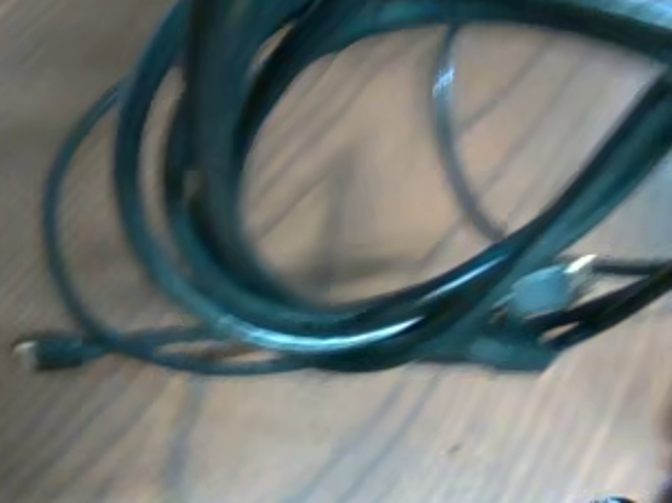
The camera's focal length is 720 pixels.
How far is the spot at <659, 331> away from the spot at <125, 417>? Give it in centimetres.

Close to 25.5 centimeters.

What is the depth value of the spot at <65, 47>? Give it in centimetres.

The depth is 34.8 centimeters.

Of the spot at <284, 120> and the spot at <125, 417>, which lies nearer to the camera?

I'd say the spot at <125, 417>.

Compute the depth of the spot at <500, 450> in camera coordinates. Give it in centimetres.

32.3 centimeters, roughly.

